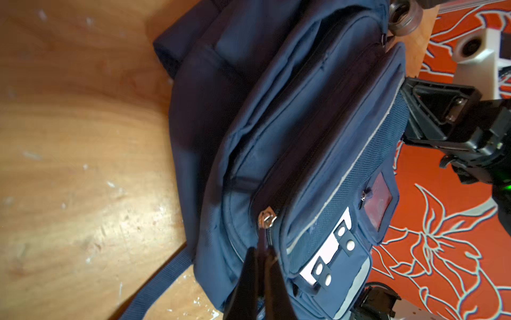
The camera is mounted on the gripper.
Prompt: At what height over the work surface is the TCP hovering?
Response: The drop is 3.9 inches.

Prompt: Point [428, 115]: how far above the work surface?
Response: Its height is 4.4 inches.

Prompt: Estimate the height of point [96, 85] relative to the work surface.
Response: Its height is 0.0 inches.

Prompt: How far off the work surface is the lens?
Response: It's 6.1 inches up.

